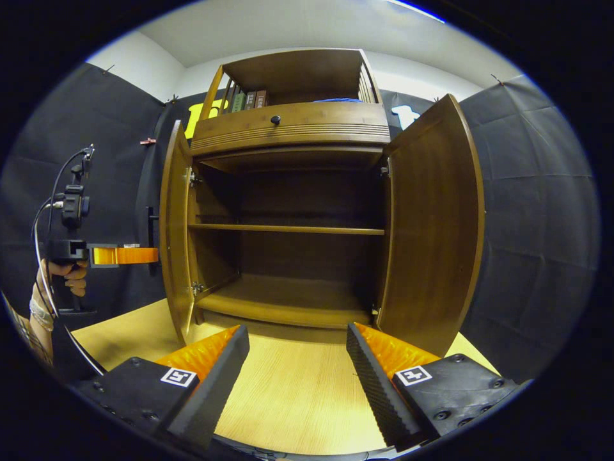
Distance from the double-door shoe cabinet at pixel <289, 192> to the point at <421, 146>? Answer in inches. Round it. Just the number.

23

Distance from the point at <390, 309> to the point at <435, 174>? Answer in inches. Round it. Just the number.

13

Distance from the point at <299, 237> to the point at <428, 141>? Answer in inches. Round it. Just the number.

26

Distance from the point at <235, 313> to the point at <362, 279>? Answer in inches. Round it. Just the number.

21

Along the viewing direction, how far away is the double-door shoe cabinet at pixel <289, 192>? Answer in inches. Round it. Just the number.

31

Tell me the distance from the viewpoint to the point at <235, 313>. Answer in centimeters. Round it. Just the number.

54

